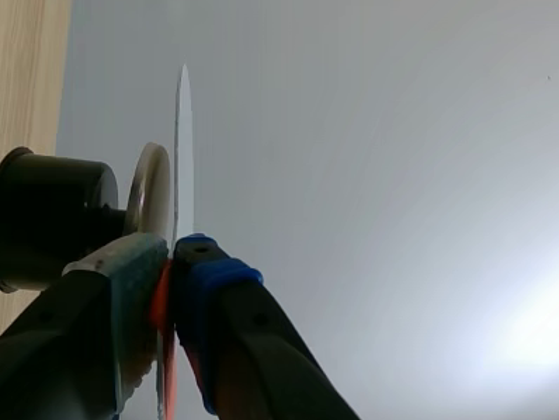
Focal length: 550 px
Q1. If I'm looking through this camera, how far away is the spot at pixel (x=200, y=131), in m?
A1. Maybe 1.111m.

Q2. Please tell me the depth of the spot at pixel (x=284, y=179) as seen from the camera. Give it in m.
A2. Estimated at 1.214m.

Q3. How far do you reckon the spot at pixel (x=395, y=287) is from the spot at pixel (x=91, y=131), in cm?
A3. My estimate is 87.8cm.

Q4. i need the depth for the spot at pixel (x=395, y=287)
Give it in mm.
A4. The camera is 1499mm from the spot at pixel (x=395, y=287).

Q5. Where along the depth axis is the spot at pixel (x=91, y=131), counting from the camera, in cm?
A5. About 109.5cm from the camera.

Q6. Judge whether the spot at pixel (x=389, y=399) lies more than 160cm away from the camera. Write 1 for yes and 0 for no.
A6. 1

